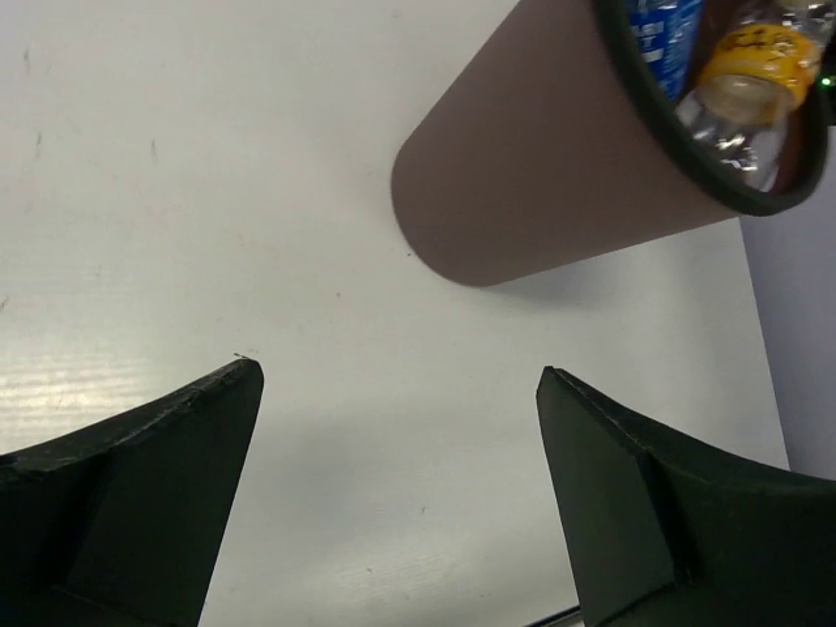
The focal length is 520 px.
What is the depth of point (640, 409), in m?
0.542
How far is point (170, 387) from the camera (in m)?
0.328
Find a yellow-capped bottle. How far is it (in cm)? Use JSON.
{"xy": [759, 75], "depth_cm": 28.0}
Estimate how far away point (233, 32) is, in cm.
39.4
